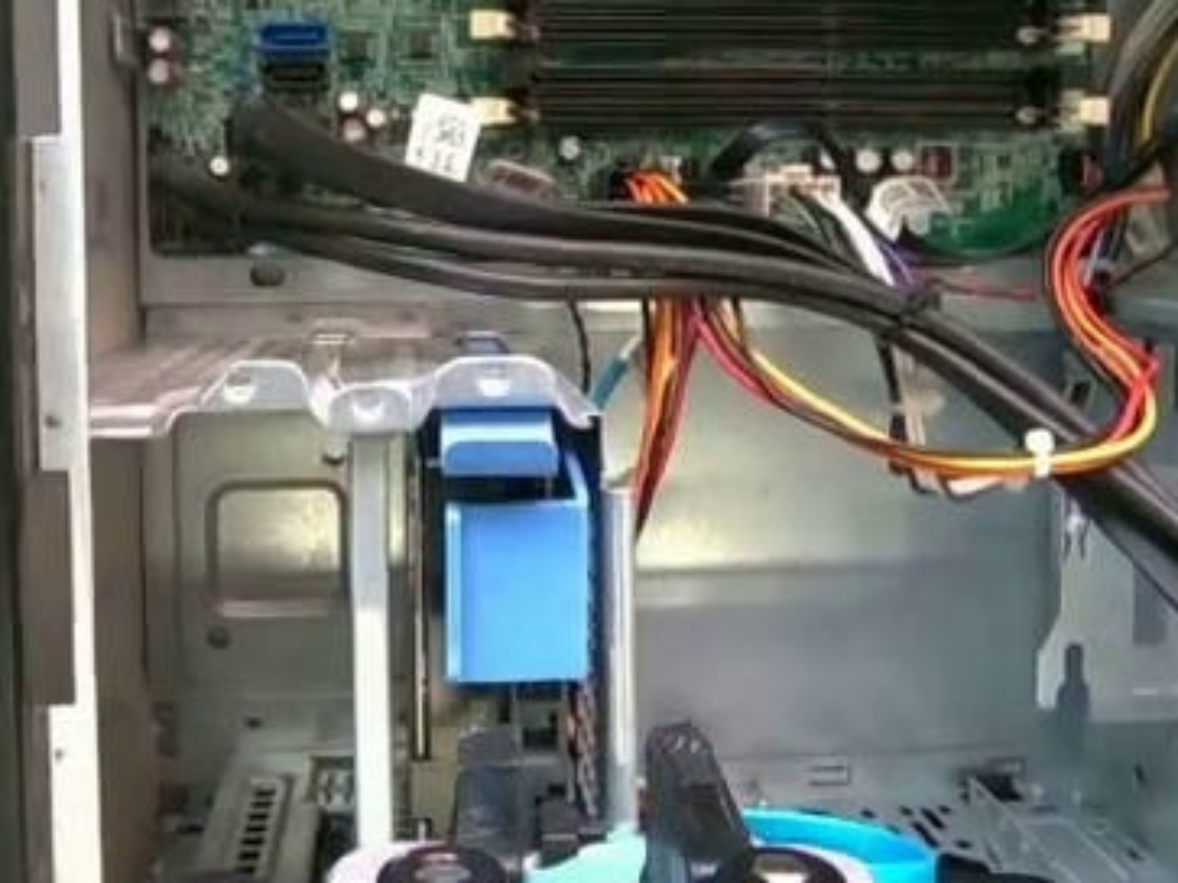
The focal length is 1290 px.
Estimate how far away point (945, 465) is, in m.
0.252
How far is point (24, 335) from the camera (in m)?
0.167
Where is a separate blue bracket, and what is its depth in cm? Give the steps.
Location: (520, 553)
Edges: (513, 412), (522, 681)
Size in the image = sqrt((522 - 513)**2 + (681 - 412)**2) = 269 px
Physical size ~ 4.0 cm
Depth = focal length * physical size / size in the image = 1290 * 4.0 / 269 = 19.2 cm
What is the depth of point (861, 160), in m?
0.322
